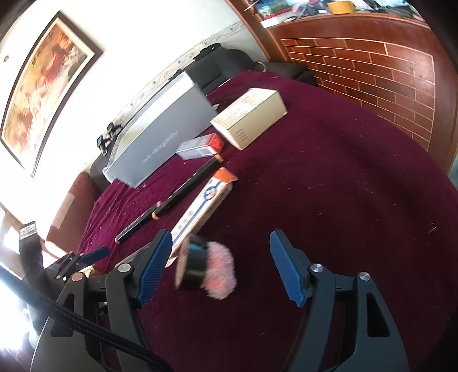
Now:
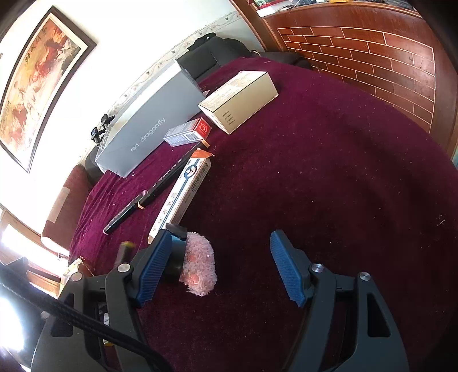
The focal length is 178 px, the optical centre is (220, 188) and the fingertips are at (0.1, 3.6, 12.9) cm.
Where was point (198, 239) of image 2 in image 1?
[219, 248]
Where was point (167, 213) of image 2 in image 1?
[185, 225]
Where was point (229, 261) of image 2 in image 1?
[246, 267]
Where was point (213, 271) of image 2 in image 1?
[233, 276]
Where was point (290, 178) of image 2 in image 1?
[299, 193]
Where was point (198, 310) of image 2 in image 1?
[216, 312]
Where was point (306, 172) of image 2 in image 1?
[313, 188]
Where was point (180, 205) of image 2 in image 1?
[198, 218]
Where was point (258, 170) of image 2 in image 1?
[270, 185]
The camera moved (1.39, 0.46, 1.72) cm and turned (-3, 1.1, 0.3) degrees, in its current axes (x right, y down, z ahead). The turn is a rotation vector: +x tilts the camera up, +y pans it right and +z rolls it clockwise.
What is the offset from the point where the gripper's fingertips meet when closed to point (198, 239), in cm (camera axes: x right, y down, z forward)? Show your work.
In image 1: (219, 248)
Lens distortion: too large to triangulate
Depth by eye: about 13.7 cm
Right of the camera: about -1.7 cm
Down from the camera: about 4.1 cm
Offset = (right, down, depth) - fingertips = (-1.7, 4.1, 13.7) - (0.1, 3.6, 12.9) = (-1.8, 0.5, 0.8) cm
If I closed now, would that point be between the fingertips? maybe
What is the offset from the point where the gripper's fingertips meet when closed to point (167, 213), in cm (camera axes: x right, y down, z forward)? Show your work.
In image 1: (185, 225)
Lens distortion: too large to triangulate
Depth by eye: about 19.2 cm
Right of the camera: about -6.0 cm
Down from the camera: about 2.8 cm
Offset = (right, down, depth) - fingertips = (-6.0, 2.8, 19.2) - (0.1, 3.6, 12.9) = (-6.1, -0.8, 6.3) cm
If I closed now, would that point be between the fingertips? no
